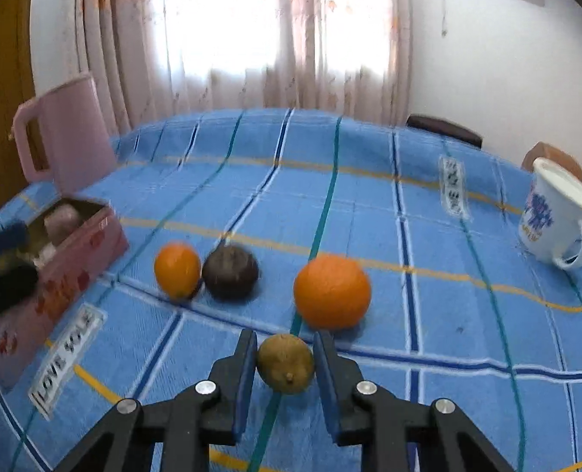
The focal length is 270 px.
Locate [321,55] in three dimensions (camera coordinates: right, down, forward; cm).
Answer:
(18.4, -107.7, 129.1)

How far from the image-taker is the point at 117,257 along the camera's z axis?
0.685ft

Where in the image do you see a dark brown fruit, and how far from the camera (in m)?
(230, 273), 0.166 m

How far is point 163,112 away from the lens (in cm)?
93.3

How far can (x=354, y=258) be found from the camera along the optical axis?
0.202 meters

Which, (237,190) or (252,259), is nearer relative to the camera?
(252,259)

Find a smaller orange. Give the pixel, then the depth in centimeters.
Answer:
(176, 268), 16.2 centimeters

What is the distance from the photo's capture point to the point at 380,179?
0.309 metres

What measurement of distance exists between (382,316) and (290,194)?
169 mm

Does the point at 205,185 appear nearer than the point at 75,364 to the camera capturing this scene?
No

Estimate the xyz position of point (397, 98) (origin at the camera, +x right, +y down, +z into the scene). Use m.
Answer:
(0.910, -1.208, 1.927)

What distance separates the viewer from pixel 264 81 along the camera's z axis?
120.4 cm

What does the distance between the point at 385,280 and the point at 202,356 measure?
0.136 meters

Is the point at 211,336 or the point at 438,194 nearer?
the point at 211,336

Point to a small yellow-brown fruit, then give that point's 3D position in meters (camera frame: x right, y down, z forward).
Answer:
(286,363), at (-0.002, 0.054, 0.103)

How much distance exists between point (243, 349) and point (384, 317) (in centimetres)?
10.0

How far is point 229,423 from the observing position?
6.0cm

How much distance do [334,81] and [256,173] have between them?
1496mm

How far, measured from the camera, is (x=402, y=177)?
30.5 cm

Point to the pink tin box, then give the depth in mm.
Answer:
(64,270), 156 mm

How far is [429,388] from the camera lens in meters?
0.113
